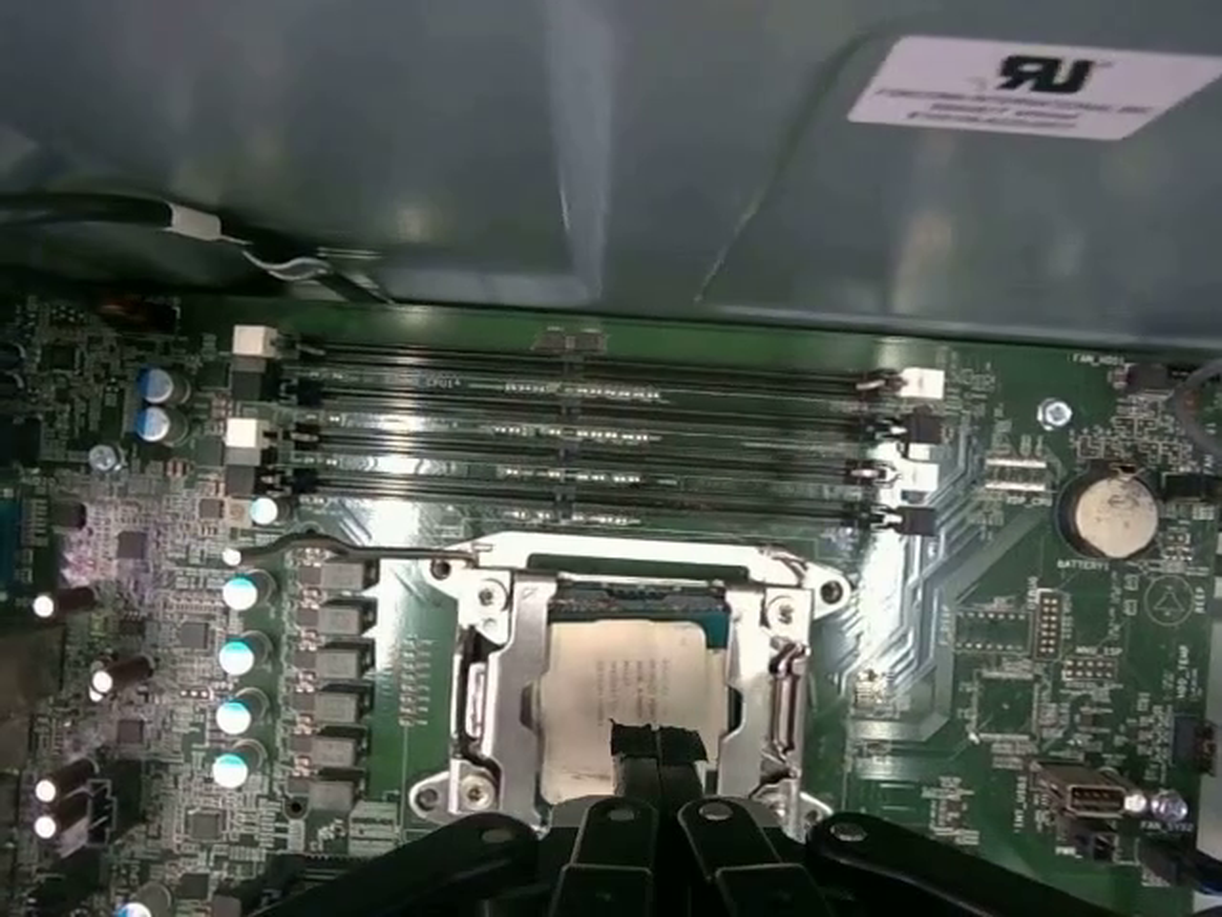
> I'd like to know the width of the round coin battery at (1110, 512).
About 0.023 meters.
> Depth of the cpu at (623, 700) from the viewer?
Roughly 0.175 meters from the viewpoint.
> what is distance of the round coin battery at (1110, 512) to the camera
0.180 meters from the camera.
